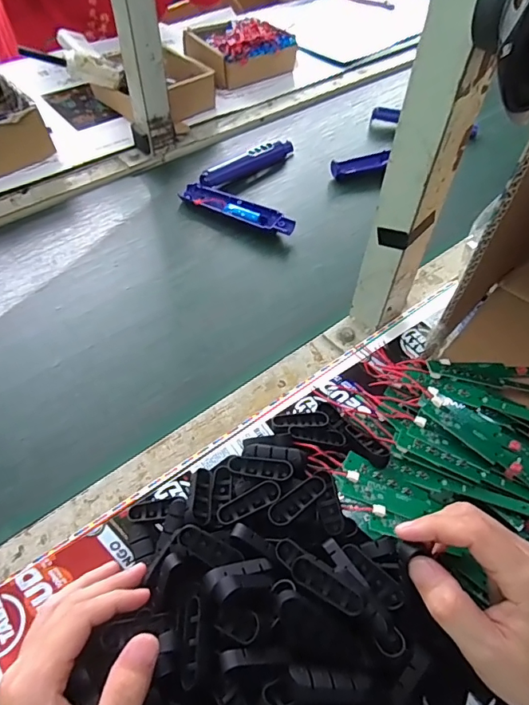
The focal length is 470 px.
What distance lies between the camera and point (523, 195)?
1.667 feet

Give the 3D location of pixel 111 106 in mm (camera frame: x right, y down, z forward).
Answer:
(-265, -425, 816)

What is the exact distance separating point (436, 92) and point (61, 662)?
0.423m

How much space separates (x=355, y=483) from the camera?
358 millimetres

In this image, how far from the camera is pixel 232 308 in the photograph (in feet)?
1.747

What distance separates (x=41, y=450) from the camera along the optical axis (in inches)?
16.68

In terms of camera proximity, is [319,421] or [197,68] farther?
[197,68]

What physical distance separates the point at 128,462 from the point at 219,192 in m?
0.404

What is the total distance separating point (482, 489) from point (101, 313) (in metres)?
0.413

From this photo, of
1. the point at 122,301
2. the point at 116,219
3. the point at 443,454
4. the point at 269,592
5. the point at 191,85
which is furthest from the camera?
the point at 191,85

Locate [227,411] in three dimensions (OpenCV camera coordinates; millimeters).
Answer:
(-35, 56, 445)

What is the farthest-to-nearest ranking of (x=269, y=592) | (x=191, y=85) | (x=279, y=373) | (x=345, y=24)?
(x=345, y=24), (x=191, y=85), (x=279, y=373), (x=269, y=592)

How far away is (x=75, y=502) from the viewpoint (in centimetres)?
38.5

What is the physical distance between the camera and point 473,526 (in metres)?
0.259

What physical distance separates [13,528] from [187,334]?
0.789ft

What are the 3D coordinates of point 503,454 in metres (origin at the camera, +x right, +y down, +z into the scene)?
(0.193, 0.082, 0.376)

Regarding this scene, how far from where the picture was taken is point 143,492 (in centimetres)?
37.8

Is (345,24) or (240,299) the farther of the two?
(345,24)

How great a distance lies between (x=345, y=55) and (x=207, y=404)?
4.361 ft

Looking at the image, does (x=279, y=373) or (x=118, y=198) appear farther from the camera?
(x=118, y=198)

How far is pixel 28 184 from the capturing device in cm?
67.1

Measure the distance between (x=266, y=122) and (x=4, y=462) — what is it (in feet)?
2.239

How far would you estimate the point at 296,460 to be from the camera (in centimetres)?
35.3
